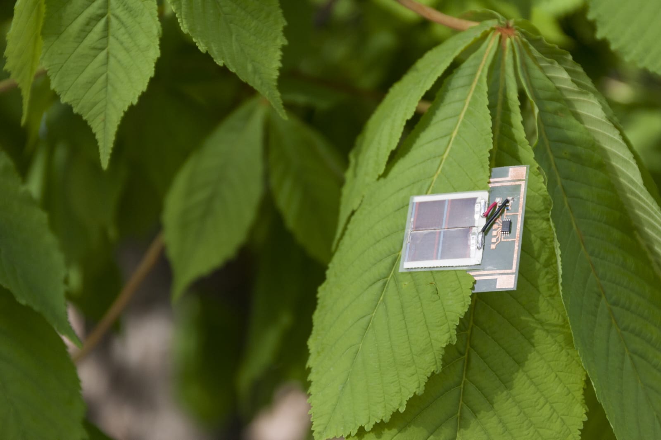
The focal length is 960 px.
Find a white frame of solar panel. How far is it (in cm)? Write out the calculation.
Position in the image: (473, 233)
Endpoints: (400, 271), (488, 196)
Size in pixels = sqrt((488 - 400)**2 + (271 - 196)**2) = 116 px
Real size ~ 4.4 cm
Distance from the camera = focal length * real size / size in pixels = 960 * 4.4 / 116 = 36.4 cm
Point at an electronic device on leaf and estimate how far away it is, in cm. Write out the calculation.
Position in the image: (471, 230)
Endpoints: (402, 257), (525, 206)
Size in pixels = sqrt((525 - 402)**2 + (257 - 206)**2) = 133 px
Real size ~ 5.1 cm
Distance from the camera = focal length * real size / size in pixels = 960 * 5.1 / 133 = 36.8 cm
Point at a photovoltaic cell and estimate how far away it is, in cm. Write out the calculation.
Position in the image: (443, 230)
Endpoints: (400, 268), (487, 192)
Size in pixels = sqrt((487 - 400)**2 + (268 - 192)**2) = 116 px
Real size ~ 4.5 cm
Distance from the camera = focal length * real size / size in pixels = 960 * 4.5 / 116 = 37.2 cm
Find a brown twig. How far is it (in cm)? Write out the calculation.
Position in the image: (123, 298)
Endpoints: (78, 361), (161, 235)
Size in pixels = sqrt((161 - 78)**2 + (361 - 235)**2) = 151 px
Real size ~ 9.3 cm
Distance from the camera = focal length * real size / size in pixels = 960 * 9.3 / 151 = 59.1 cm
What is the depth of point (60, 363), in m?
0.413
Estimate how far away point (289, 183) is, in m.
0.544
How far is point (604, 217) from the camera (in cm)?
36.7
